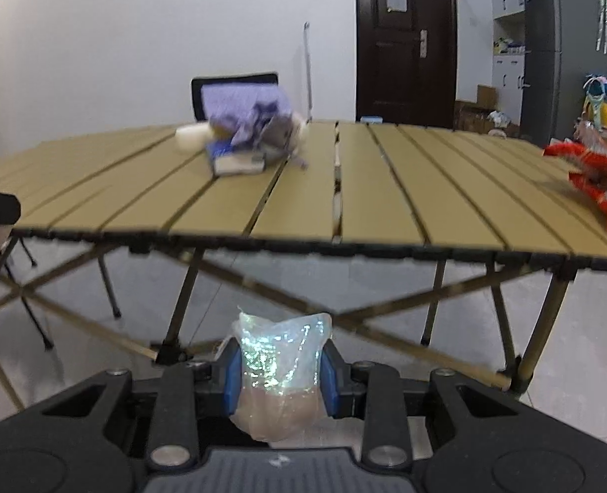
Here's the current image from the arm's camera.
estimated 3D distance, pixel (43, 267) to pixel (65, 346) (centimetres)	56
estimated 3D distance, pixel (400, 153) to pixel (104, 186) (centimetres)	36
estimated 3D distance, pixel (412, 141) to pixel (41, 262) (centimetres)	141
